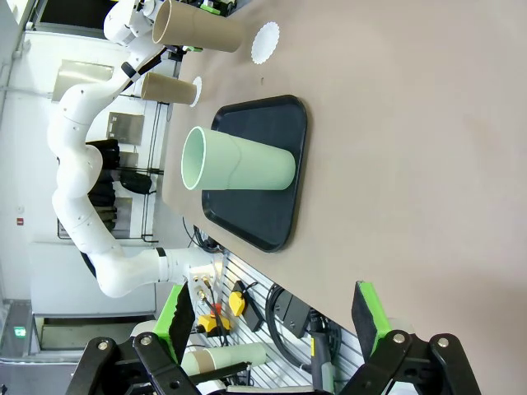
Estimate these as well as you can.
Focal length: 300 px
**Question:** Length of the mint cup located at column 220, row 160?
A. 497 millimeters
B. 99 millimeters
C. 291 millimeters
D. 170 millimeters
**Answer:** D.

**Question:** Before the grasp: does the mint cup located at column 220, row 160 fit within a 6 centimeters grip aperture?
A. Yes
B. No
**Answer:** B.

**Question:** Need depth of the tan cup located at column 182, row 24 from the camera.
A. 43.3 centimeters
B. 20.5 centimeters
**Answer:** A.

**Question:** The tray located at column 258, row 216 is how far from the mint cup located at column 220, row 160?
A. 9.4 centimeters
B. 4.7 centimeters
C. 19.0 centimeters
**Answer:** C.

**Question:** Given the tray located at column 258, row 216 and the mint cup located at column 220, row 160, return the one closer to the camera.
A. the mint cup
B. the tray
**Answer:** A.

